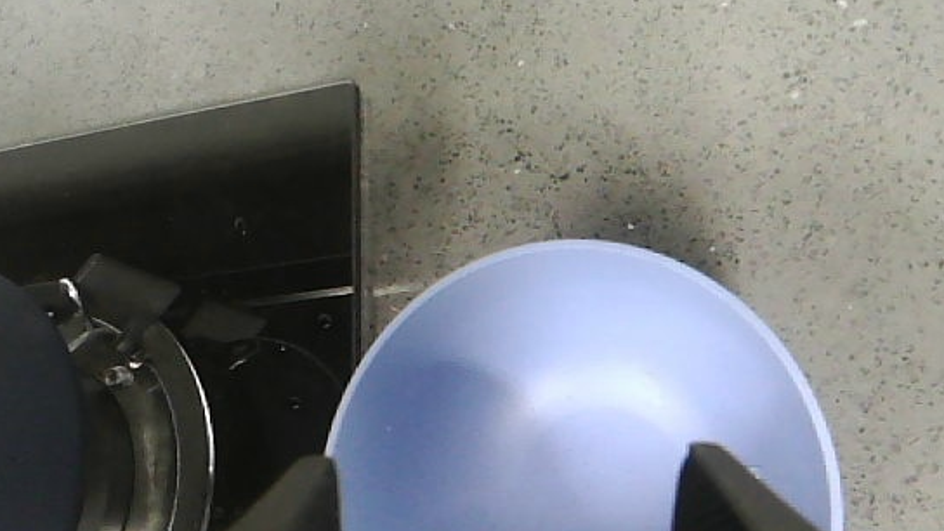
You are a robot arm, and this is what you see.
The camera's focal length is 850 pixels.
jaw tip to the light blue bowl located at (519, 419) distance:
19.3 centimetres
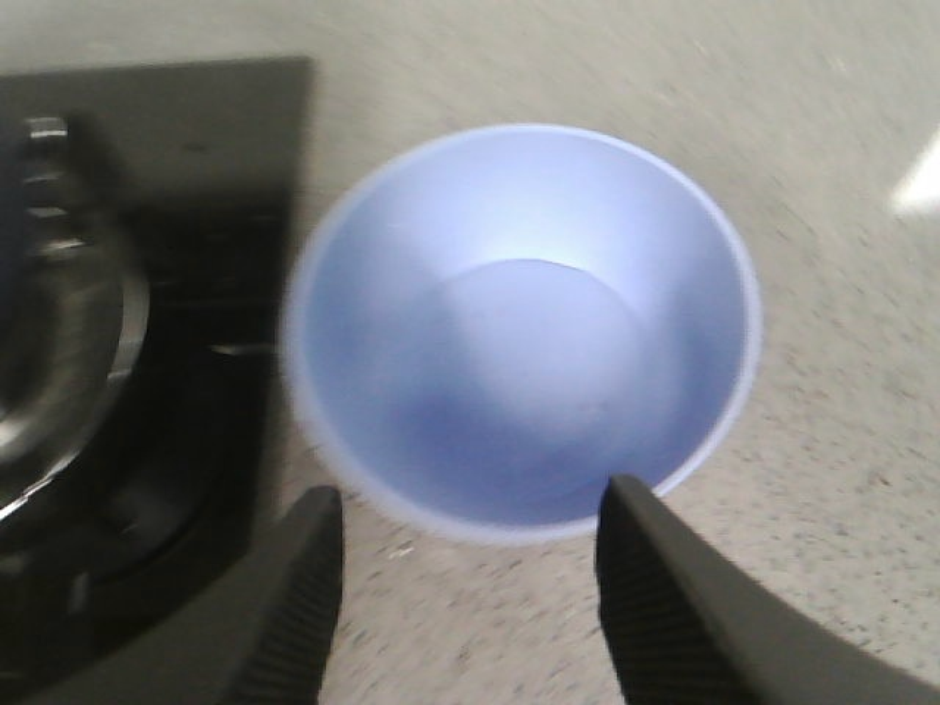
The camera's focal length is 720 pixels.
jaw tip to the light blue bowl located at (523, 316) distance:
18.7 centimetres
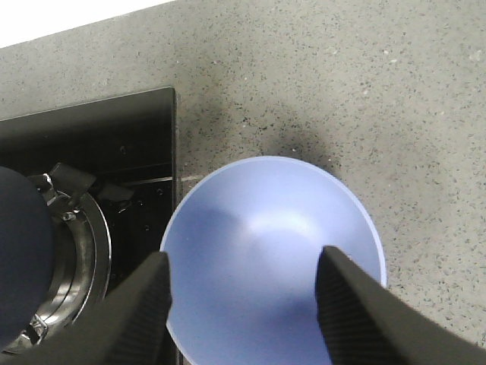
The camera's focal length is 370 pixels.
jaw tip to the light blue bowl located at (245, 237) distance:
19.3 centimetres
